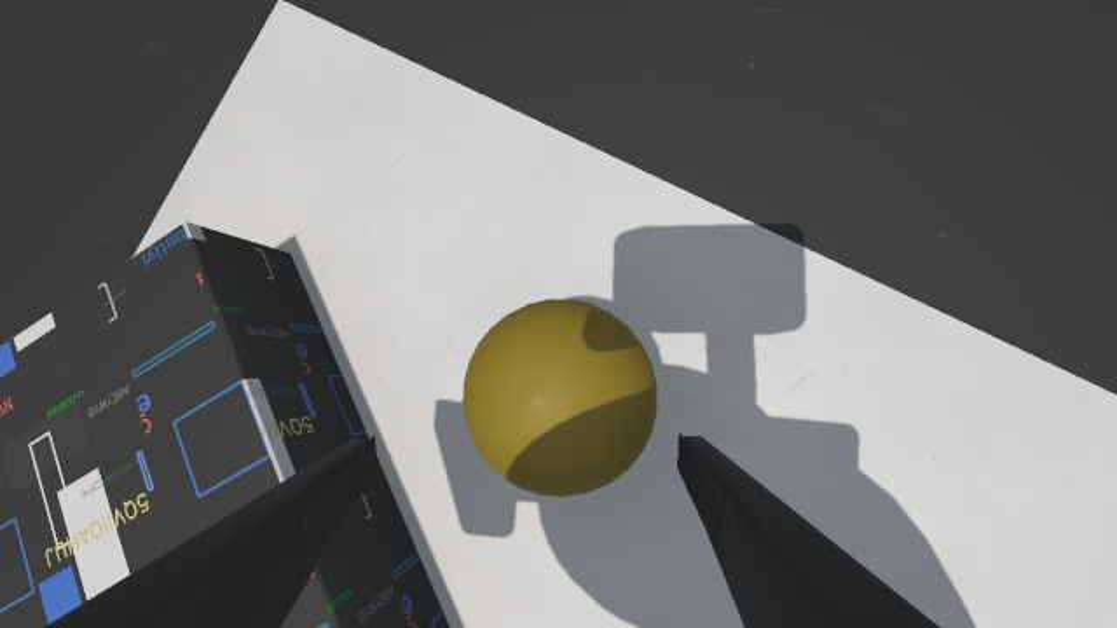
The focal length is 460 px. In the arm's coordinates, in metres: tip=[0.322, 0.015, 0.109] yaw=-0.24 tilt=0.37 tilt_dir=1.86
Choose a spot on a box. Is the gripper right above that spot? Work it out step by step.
Box: at (184, 435)
Going straight down, the gripper lands at: (548, 436)
Gap right in the image ~ -0.105 m
Gap up in the image ~ 0.004 m
Image right, in the arm's axes = (cos(yaw), sin(yaw)) = (cos(-0.24), sin(-0.24)) = (0.971, -0.238)
Image up, in the arm's axes = (-sin(yaw), cos(yaw)) = (0.238, 0.971)
Move = gap right * image right + gap up * image up = -0.105 * (0.971, -0.238) + 0.004 * (0.238, 0.971) = (-0.101, 0.029) m
New position = tip + move = (0.322, 0.015) + (-0.101, 0.029) = (0.221, 0.044) m
Distance to move = sqrt((-0.101)**2 + 0.029**2) = 0.105 m
Lined up (within 0.02 m)? 0.105 >= 0.02, so no
